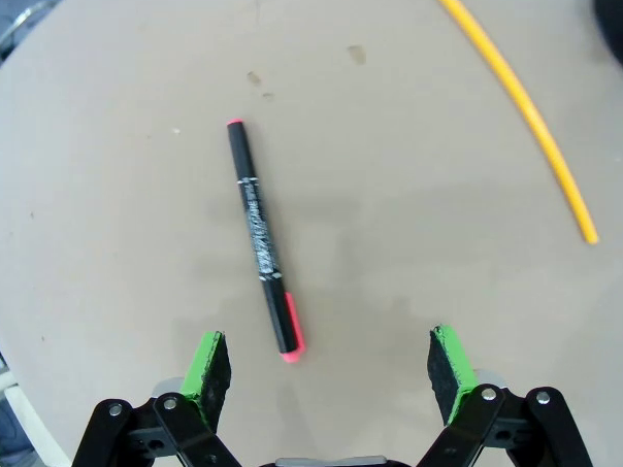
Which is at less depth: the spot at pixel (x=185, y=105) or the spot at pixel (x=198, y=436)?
The spot at pixel (x=198, y=436).
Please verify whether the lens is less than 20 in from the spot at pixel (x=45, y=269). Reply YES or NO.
YES.
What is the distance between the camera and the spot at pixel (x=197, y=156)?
8.0 in.
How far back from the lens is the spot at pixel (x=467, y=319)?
7.5 in.
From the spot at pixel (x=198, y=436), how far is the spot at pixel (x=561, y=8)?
11.2 in.
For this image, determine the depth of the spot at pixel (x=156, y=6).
7.8 in.
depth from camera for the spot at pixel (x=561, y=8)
6.6 in.
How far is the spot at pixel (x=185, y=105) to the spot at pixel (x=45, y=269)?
6.2 in.
